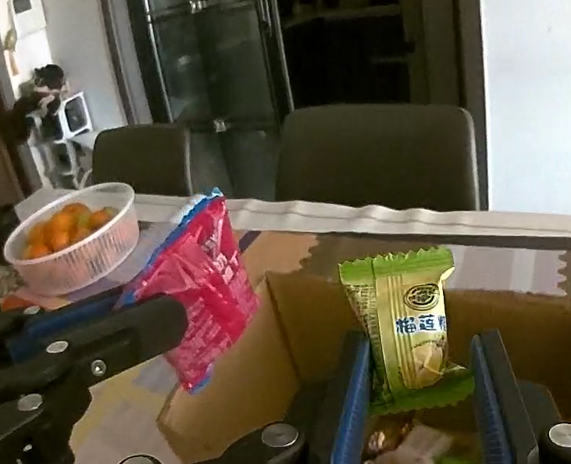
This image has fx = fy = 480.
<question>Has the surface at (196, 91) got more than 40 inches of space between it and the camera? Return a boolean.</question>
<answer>True</answer>
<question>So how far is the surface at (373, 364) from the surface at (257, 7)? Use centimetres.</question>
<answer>~170.4 centimetres</answer>
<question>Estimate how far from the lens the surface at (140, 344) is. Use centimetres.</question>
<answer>~14.0 centimetres</answer>
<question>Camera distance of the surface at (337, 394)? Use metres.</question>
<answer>~0.092 metres</answer>
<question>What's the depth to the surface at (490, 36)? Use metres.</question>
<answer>~1.144 metres</answer>
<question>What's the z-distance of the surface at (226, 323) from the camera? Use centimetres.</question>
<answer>~17.9 centimetres</answer>
